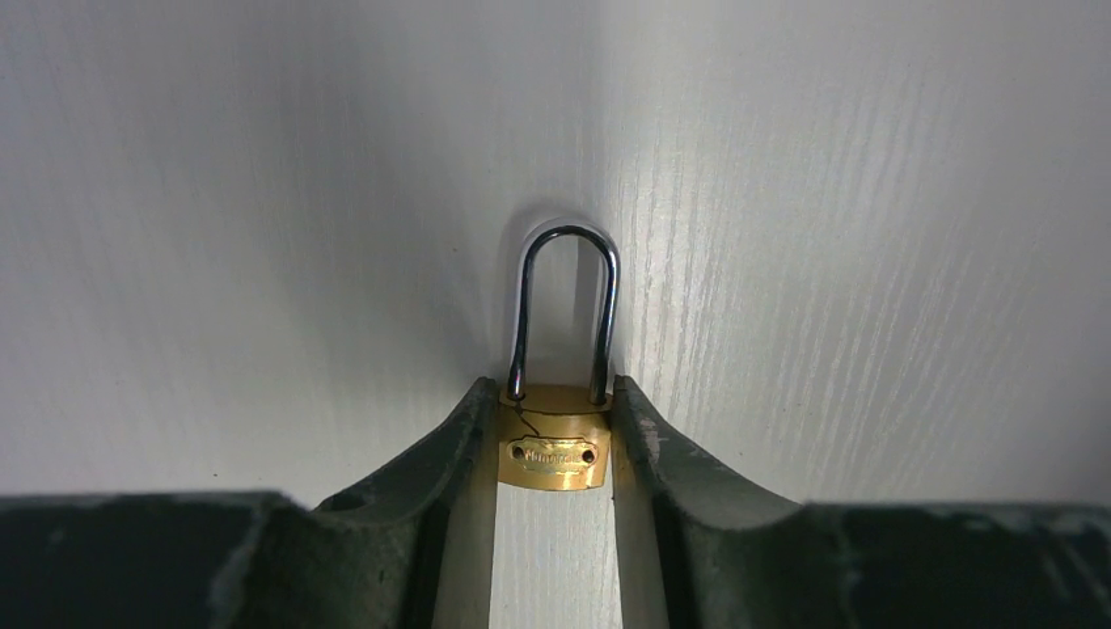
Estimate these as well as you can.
Q1. Looking at the picture, what's the actual width of the padlock @ (553, 425)?
A1. 0.024 meters

